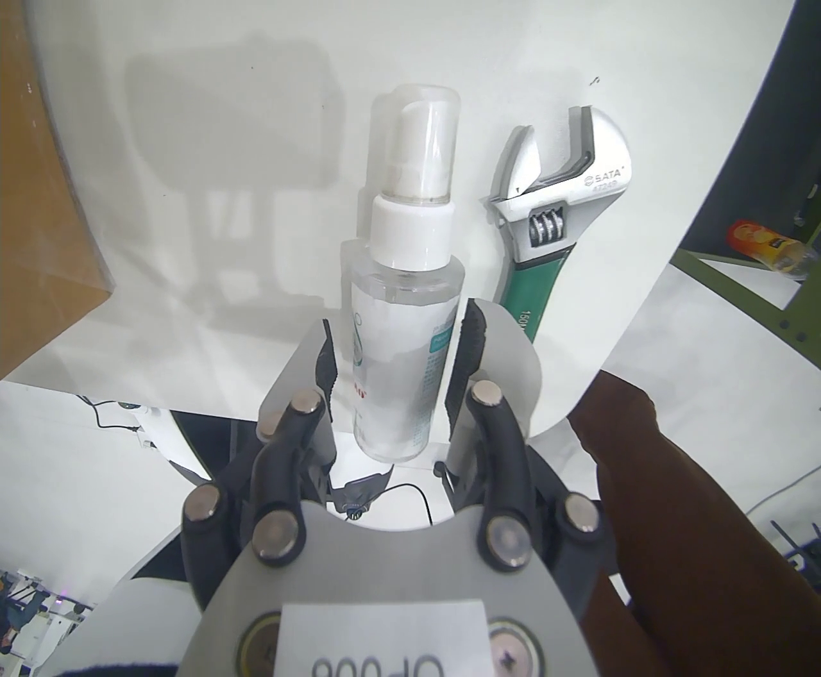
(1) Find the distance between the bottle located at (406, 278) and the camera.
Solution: Roughly 3.8 inches
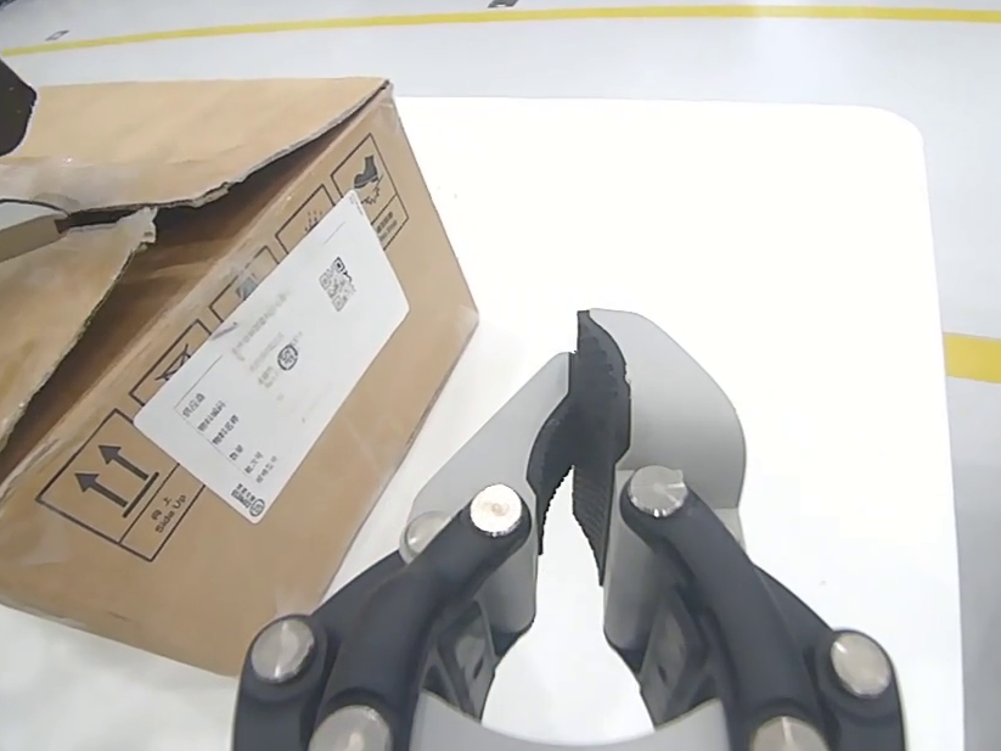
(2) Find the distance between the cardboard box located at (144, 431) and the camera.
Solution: Roughly 7.5 inches
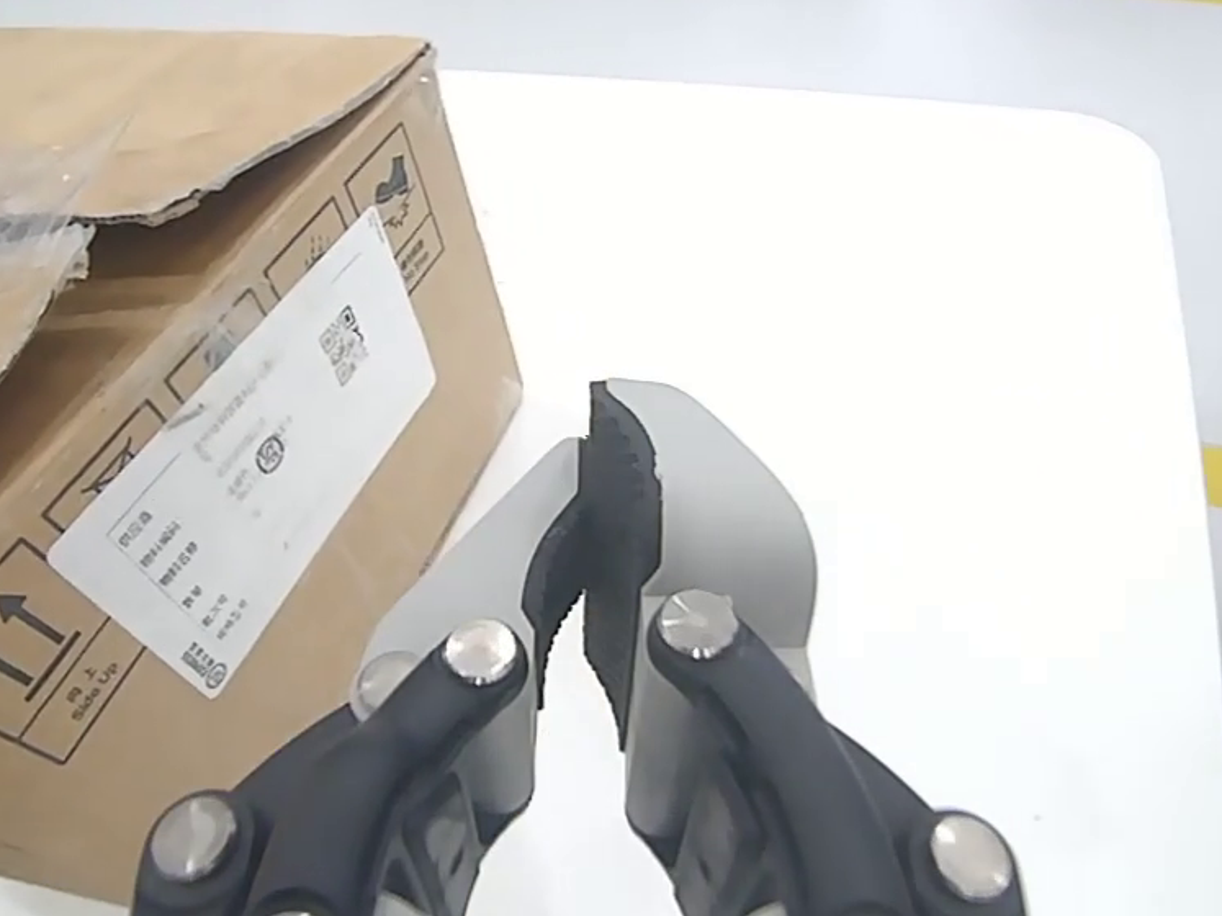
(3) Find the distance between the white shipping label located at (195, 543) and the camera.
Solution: Roughly 7.8 inches
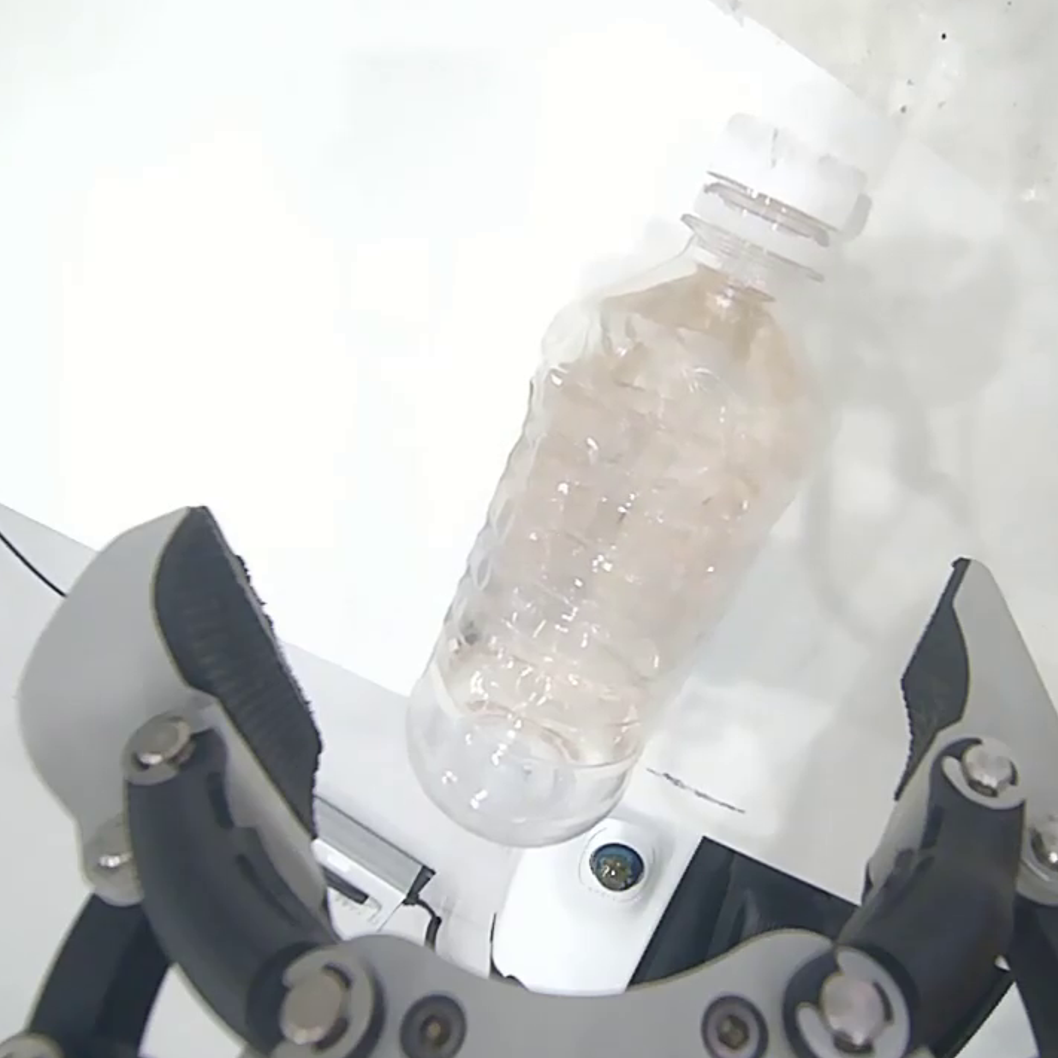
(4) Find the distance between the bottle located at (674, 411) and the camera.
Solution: Roughly 6.0 inches
